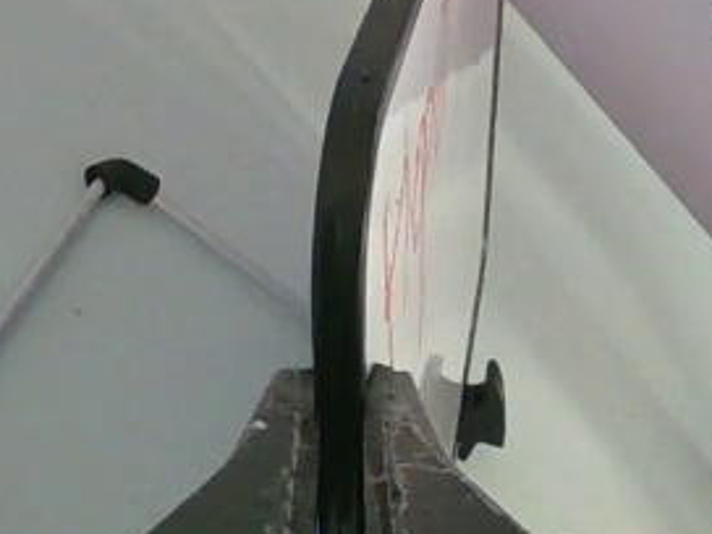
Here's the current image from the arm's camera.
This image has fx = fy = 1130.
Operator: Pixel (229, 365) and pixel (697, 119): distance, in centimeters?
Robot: The distance is about 51.8 cm.
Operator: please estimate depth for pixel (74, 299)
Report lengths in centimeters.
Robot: Roughly 33.3 cm from the viewpoint.
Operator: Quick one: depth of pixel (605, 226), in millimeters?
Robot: The depth is 646 mm.
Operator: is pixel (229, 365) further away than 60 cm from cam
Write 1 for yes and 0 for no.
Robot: 0
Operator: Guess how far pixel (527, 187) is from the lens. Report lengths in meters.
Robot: Roughly 0.603 m.
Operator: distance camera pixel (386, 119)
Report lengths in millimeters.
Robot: Roughly 134 mm.
